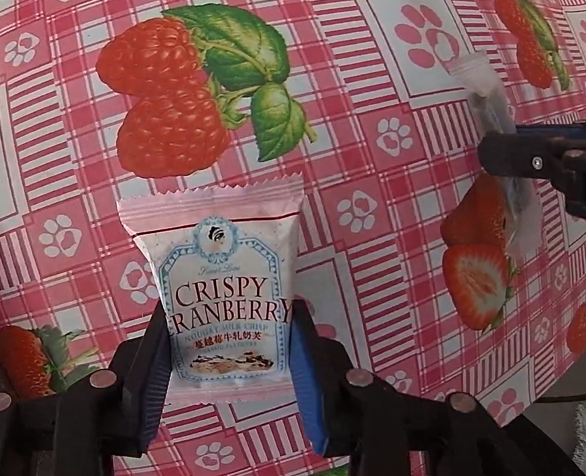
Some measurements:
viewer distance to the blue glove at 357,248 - Not found.
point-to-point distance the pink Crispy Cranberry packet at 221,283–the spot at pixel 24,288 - 95 millimeters.
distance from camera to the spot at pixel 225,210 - 104 millimeters.
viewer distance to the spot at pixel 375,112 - 156 millimeters.
